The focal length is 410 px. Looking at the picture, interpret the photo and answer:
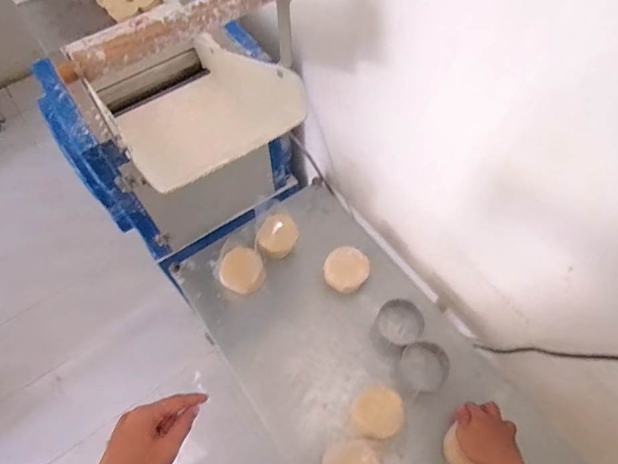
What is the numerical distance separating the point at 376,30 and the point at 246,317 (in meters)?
0.540

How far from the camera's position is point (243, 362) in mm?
746

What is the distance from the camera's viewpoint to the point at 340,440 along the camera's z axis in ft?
2.084

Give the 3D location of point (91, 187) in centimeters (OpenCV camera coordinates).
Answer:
(-38.8, -7.8, 70.1)

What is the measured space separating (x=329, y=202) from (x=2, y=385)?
1.595 m

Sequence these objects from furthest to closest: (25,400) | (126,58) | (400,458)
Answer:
(25,400) → (400,458) → (126,58)

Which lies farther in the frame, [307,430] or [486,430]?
[307,430]

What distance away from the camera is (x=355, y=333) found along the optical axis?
776 millimetres

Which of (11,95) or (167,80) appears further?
(11,95)

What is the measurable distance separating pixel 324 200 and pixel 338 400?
0.418 meters

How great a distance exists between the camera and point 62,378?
1.430 metres

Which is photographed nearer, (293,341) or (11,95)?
(293,341)

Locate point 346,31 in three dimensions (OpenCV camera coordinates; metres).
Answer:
(0.053, -0.292, 0.598)

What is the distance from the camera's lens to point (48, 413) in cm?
137.8

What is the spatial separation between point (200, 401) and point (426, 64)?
1.719 ft

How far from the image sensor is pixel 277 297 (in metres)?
0.806

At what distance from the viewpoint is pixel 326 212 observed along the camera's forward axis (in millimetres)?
900

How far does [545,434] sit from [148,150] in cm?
79.0

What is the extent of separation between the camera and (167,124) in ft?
2.238

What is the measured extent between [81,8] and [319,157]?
1.133 metres

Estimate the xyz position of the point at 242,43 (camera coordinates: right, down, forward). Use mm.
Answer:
(-119, -334, 717)

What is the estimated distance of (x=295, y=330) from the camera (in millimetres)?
775

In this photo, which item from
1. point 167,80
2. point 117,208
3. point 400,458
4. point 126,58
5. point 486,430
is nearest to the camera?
point 126,58
